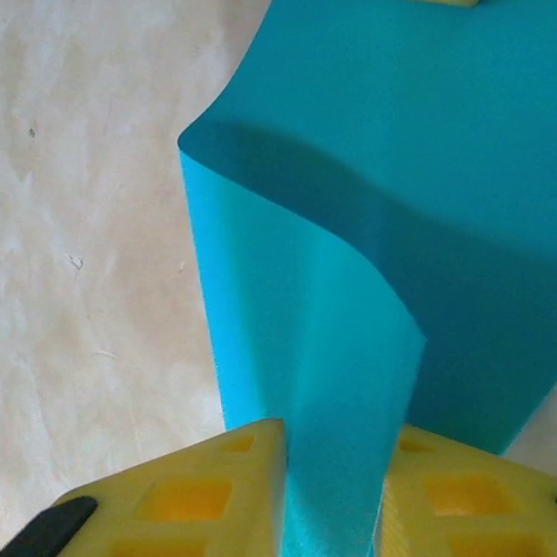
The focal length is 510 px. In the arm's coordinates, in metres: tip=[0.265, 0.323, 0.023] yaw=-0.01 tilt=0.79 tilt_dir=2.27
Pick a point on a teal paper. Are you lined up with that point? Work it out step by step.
Teal paper: pixel (509, 149)
Where the gripper would land, going straight down: (329, 443)
Error right in the image: about 0.032 m
Error up in the image: about 0.052 m
Image right, in the arm's axes = (cos(yaw), sin(yaw)) = (cos(-0.01), sin(-0.01)) = (1.000, -0.010)
Image up, in the arm's axes = (-sin(yaw), cos(yaw)) = (0.010, 1.000)
Move = error right * image right + error up * image up = 0.032 * (1.000, -0.010) + 0.052 * (0.010, 1.000) = (0.033, 0.052) m
Goal = tip + move = (0.265, 0.323) + (0.033, 0.052) = (0.298, 0.375) m
Length of the move = sqrt(0.033^2 + 0.052^2) = 0.062 m
Lined up (within 0.02 m)? 0.062 >= 0.02, so no
